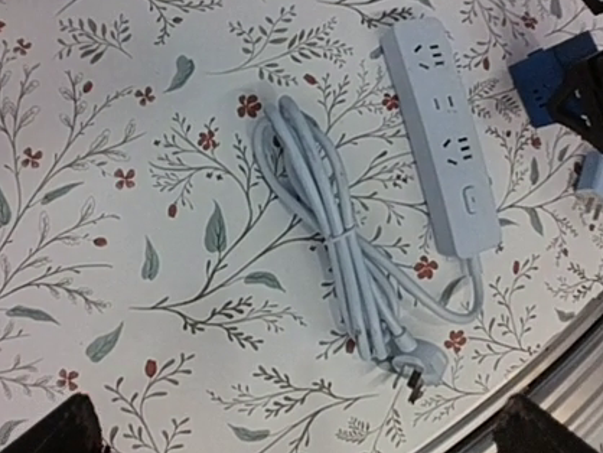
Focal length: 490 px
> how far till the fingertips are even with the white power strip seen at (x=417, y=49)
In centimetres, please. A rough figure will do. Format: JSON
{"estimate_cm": 28}
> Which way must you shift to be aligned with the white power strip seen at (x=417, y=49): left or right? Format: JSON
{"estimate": "right"}
